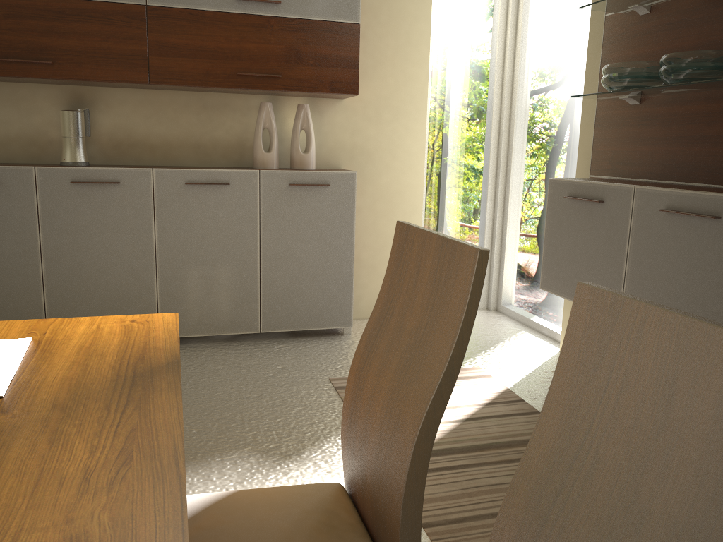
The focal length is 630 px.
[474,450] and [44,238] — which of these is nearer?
[474,450]

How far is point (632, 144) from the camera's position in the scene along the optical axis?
303 cm

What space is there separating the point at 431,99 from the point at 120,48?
6.56ft

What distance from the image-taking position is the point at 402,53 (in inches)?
158

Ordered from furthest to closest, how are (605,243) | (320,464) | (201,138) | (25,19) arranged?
(201,138) > (25,19) > (605,243) > (320,464)

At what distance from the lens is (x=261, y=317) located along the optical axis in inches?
147

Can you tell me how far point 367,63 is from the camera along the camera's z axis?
3.97 meters

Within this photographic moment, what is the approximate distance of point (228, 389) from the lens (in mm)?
3010

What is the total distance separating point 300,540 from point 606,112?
282 centimetres

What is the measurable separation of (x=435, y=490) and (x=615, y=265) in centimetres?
124

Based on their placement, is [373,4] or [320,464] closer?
[320,464]

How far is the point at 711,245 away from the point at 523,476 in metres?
1.84

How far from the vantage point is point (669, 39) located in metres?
2.78

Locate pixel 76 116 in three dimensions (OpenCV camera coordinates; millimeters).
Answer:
(-1526, -827, 3355)

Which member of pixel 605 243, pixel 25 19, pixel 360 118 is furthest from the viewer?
pixel 360 118

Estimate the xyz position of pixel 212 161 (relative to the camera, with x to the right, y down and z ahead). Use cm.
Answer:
(-91, -66, 382)

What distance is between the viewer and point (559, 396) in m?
0.69

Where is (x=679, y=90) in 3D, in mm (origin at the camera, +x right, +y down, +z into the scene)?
(1324, -751, 2606)

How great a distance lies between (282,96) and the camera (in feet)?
12.7

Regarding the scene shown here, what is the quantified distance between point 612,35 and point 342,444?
8.98ft

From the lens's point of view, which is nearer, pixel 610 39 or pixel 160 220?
pixel 610 39

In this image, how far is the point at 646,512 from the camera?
1.83 ft

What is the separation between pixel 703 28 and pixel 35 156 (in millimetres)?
3414
